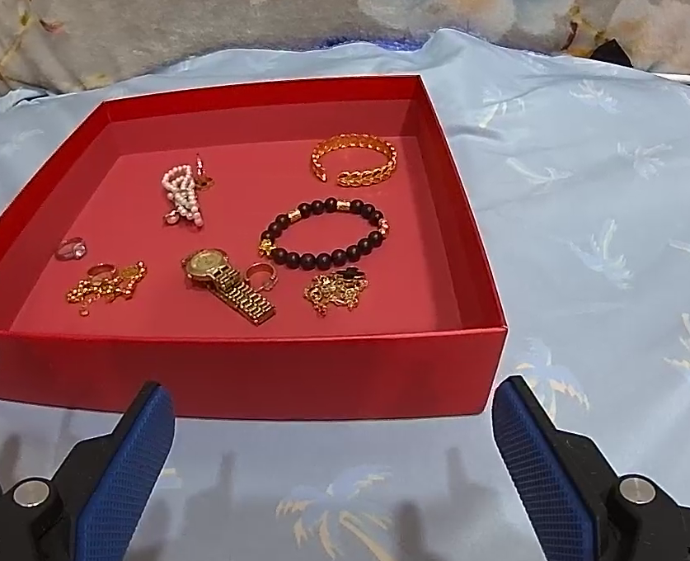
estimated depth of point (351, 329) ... 9 in
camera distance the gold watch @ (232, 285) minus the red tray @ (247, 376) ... 3 in
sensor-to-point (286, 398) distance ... 7 in
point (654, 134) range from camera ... 13 in
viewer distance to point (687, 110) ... 13 in
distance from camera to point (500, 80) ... 15 in
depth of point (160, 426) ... 4 in
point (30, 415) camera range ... 8 in
